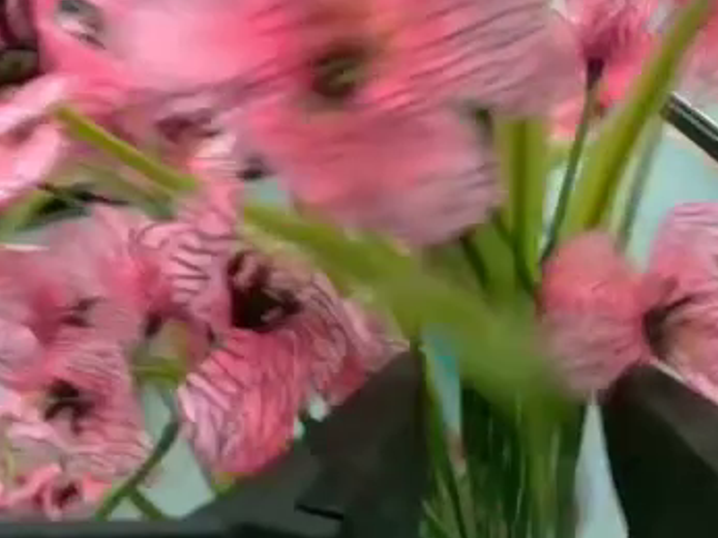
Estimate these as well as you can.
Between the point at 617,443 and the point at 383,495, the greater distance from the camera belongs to the point at 617,443.
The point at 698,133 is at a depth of 0.694m.
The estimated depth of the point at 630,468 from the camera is 0.085m.
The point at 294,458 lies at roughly 0.069m from the camera.
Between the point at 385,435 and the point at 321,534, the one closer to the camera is the point at 321,534.
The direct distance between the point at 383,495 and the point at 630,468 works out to 0.038m.
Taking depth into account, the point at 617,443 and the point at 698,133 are 0.716m apart.
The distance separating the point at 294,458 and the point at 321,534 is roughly 0.016m.
